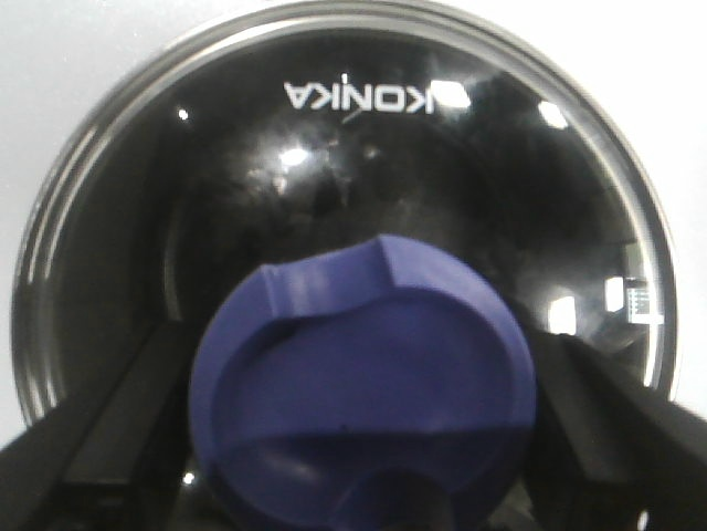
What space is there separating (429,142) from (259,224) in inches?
1.93

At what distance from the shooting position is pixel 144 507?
3.12 inches

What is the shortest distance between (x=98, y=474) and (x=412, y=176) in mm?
97

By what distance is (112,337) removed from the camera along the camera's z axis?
0.140 metres

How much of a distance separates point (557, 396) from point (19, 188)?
0.766 feet

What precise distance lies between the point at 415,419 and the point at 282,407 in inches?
0.80

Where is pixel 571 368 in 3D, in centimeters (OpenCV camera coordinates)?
(3.8, 2.2, 9.6)

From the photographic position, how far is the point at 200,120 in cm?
14.0

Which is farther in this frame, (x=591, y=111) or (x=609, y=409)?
(x=591, y=111)

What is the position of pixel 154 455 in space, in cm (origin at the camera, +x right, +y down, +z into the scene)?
(-3.0, 3.2, 8.1)

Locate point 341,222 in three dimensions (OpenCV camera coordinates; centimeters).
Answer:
(-0.3, -0.5, 14.1)

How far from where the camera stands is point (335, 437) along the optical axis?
82 mm

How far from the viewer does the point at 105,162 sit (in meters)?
0.139

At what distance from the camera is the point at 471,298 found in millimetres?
81

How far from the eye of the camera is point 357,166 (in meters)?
0.140

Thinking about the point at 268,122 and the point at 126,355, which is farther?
the point at 268,122

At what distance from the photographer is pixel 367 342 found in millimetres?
81

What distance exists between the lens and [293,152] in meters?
0.140

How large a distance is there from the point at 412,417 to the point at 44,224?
0.106 m

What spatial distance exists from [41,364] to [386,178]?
0.323 feet

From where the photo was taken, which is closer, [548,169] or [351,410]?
[351,410]
